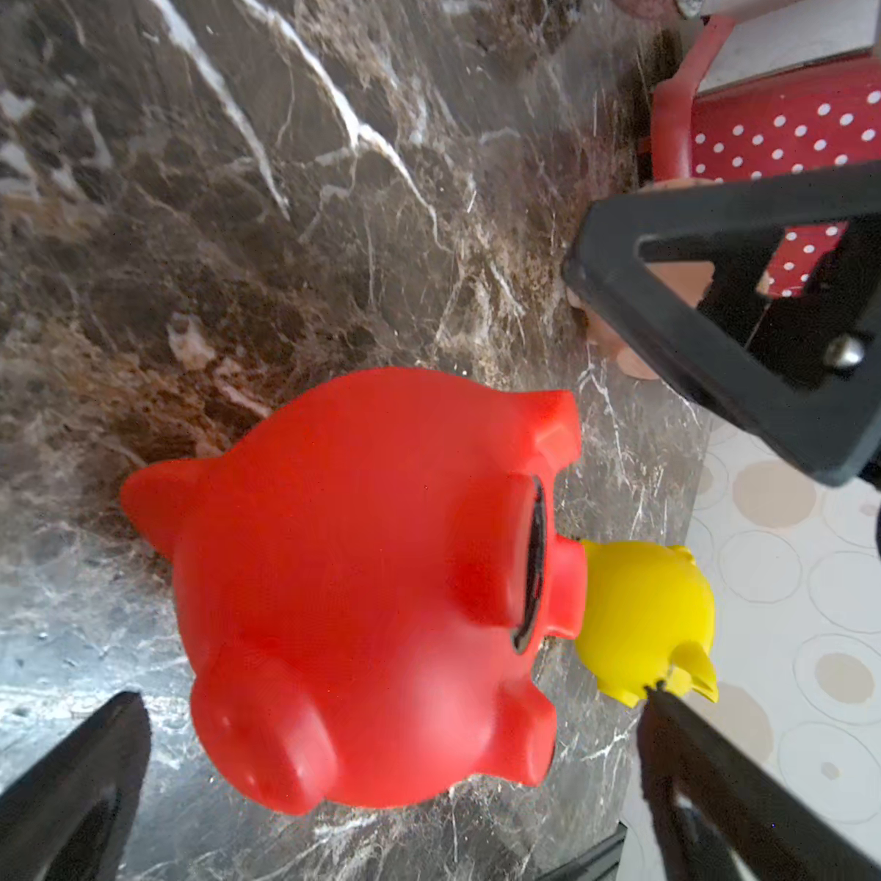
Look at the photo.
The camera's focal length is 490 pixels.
Which object has less sideways clearance from the picture's left border, the yellow piggy bank located at [645, 610] or the red piggy bank located at [363, 595]?
(A) the red piggy bank
(B) the yellow piggy bank
Answer: A
Suppose a hand passes sideways just in front of the lens, blocking the red piggy bank located at [363, 595] earlier than the yellow piggy bank located at [645, 610]. From which side, right or left, did it enter?
(A) left
(B) right
Answer: A
